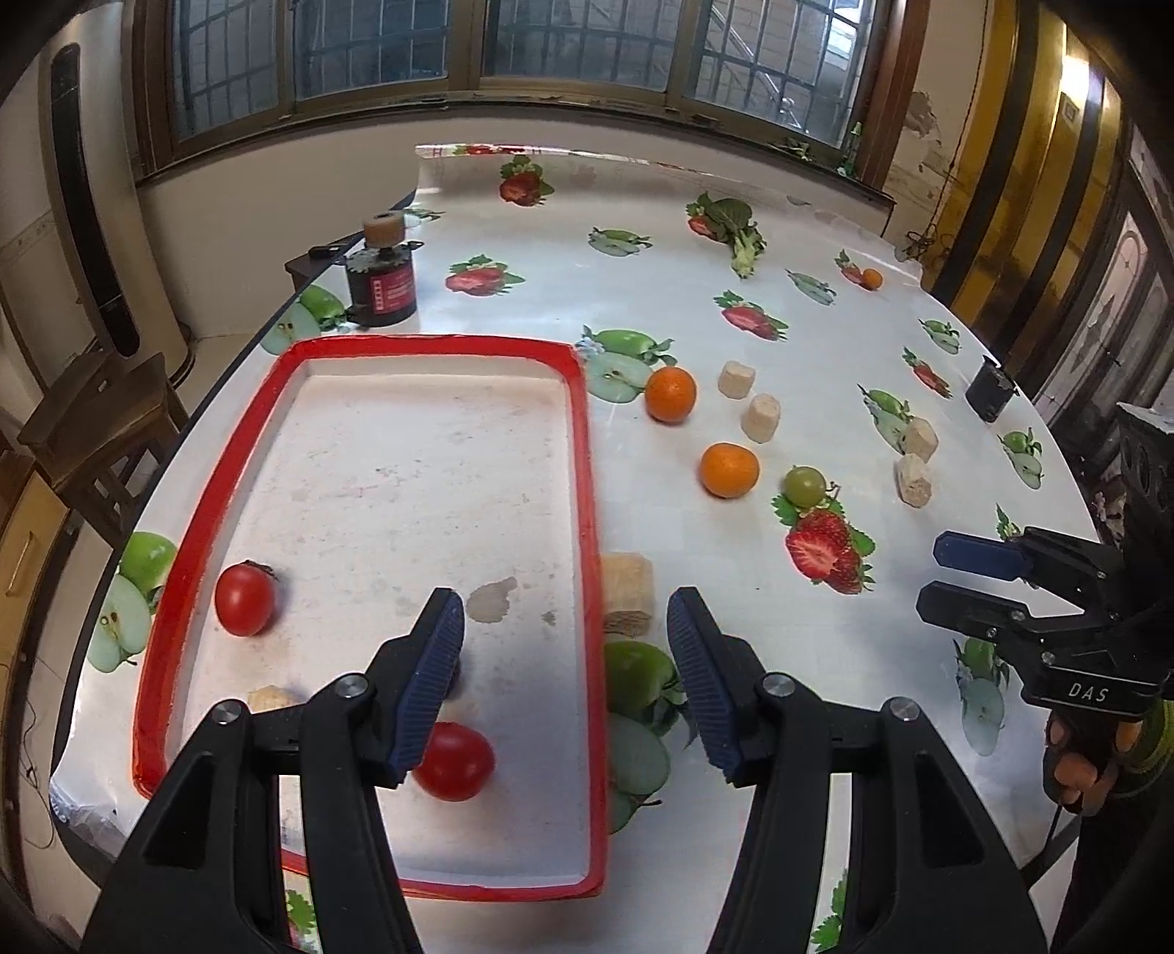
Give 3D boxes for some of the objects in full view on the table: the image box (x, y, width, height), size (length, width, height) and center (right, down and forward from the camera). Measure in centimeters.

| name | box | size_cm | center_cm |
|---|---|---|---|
| orange fruit | [699, 443, 61, 55] | [3.5, 2.3, 2.8] | [8.2, 0.0, 25.8] |

